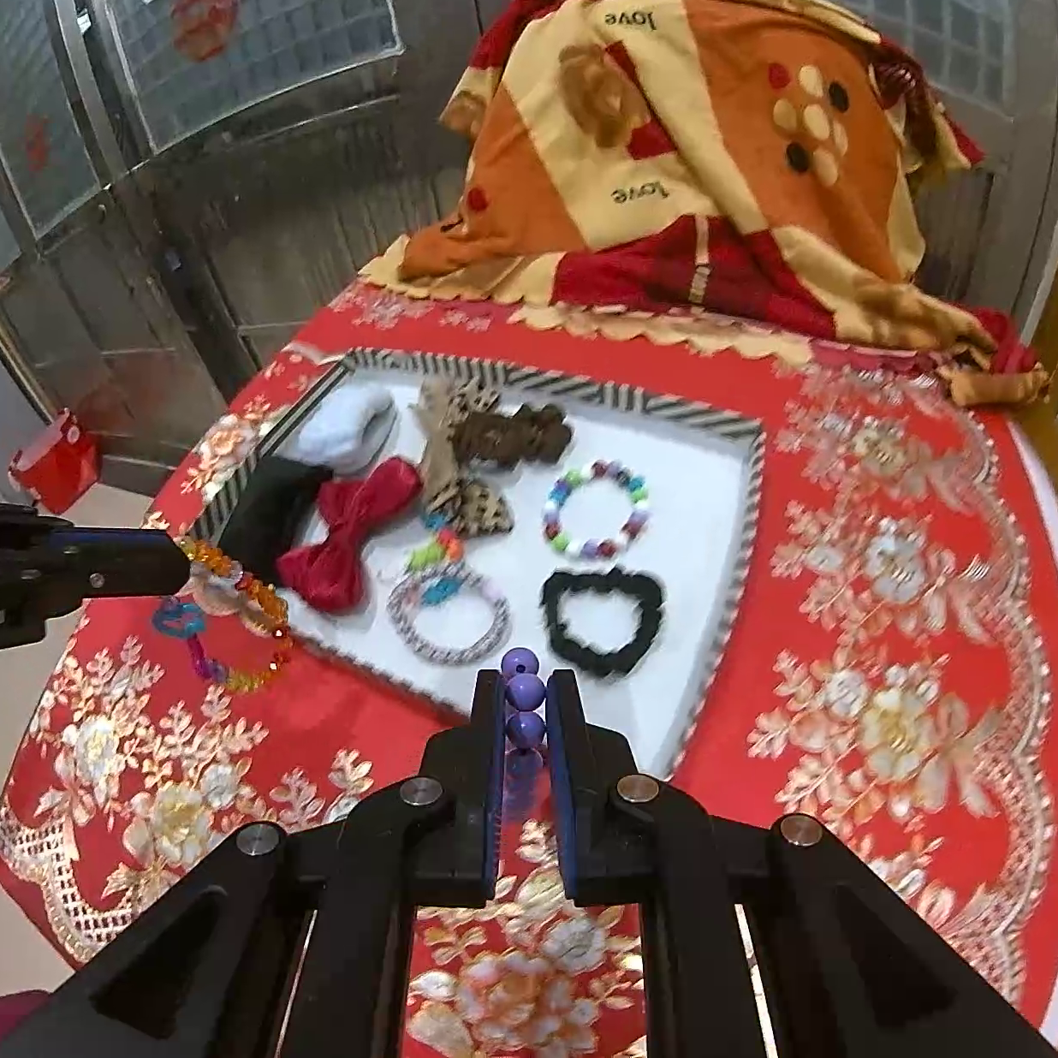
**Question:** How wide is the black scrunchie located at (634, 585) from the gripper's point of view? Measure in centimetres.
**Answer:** 5.8 centimeters.

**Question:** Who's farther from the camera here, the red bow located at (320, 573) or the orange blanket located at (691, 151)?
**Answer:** The orange blanket.

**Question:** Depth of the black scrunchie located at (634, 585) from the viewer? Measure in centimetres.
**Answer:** 27.1 centimeters.

